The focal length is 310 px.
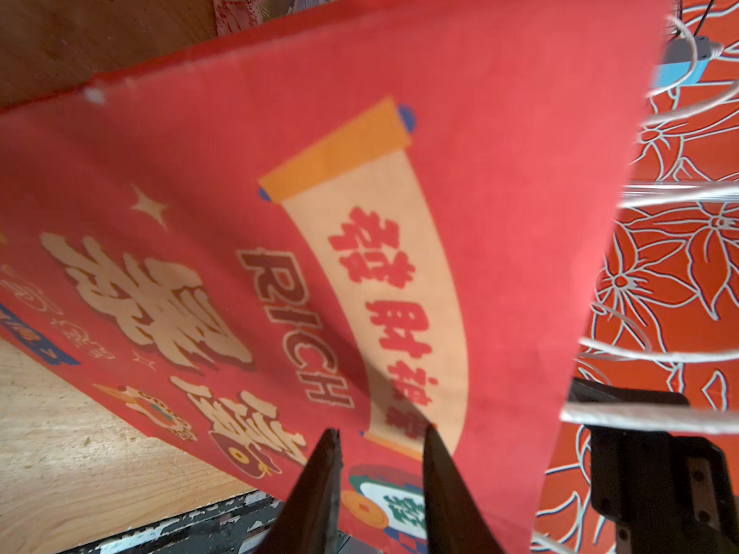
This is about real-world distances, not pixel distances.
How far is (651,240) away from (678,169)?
0.164 meters

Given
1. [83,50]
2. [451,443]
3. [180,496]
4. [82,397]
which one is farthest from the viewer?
[180,496]

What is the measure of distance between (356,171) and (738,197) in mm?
1103

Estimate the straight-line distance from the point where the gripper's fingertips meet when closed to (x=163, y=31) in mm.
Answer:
293

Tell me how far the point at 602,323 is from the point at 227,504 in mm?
837

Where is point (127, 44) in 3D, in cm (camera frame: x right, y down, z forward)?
(-16.1, -14.5, 20.8)

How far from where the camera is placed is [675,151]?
665 millimetres

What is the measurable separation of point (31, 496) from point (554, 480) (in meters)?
0.856

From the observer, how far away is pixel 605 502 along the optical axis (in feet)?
0.708

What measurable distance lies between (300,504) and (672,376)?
0.913 metres

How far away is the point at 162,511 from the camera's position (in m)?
0.276

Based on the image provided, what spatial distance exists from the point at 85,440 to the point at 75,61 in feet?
0.749

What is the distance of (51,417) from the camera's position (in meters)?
0.204

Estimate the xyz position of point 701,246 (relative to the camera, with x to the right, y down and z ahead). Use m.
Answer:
(0.793, -0.067, 0.711)

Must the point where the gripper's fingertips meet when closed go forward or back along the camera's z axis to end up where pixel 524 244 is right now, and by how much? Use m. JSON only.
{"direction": "back", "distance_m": 0.043}

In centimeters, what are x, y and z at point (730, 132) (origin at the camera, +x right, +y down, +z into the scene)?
(72.4, -27.1, 58.7)

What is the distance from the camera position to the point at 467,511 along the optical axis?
0.065 metres

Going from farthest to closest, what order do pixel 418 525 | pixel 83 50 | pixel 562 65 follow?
pixel 83 50 → pixel 418 525 → pixel 562 65

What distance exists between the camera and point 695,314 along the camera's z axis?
67.5 cm

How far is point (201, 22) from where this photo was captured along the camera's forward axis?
0.246 meters

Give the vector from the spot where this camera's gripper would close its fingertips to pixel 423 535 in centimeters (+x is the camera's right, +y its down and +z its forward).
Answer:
(2.2, 6.5, 5.0)

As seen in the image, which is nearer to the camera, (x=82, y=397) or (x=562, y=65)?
(x=562, y=65)

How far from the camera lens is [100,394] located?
0.692ft

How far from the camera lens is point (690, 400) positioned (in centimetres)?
63.5

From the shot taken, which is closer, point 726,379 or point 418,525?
point 418,525

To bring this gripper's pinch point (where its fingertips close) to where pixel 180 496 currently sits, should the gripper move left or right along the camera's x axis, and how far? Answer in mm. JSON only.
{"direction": "left", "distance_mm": 172}
